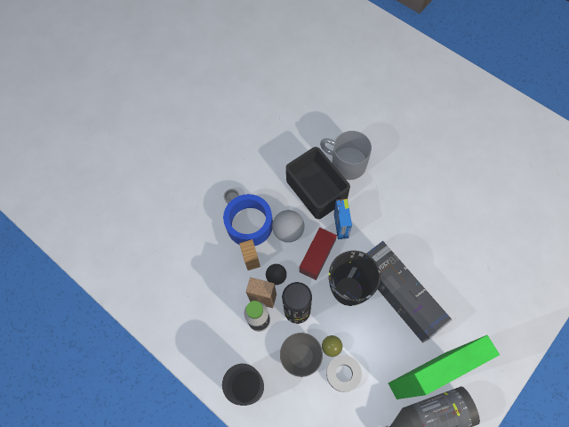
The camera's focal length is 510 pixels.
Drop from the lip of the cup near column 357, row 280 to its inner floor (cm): 12.2
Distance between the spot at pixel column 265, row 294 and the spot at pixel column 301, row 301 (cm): 7.9
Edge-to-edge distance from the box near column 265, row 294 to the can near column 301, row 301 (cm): 2.2
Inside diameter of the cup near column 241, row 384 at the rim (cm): 6.2
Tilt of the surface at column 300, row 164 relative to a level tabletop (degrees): 88
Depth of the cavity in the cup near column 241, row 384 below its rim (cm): 9.6
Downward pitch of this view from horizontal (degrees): 68
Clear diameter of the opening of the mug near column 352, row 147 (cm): 7.6
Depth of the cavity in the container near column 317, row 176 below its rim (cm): 5.6
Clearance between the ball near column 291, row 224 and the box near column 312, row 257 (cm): 2.6
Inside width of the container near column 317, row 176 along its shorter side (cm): 7.5
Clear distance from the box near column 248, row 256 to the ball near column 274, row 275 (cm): 1.8
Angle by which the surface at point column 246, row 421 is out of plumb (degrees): 90
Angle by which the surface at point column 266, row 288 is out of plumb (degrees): 90
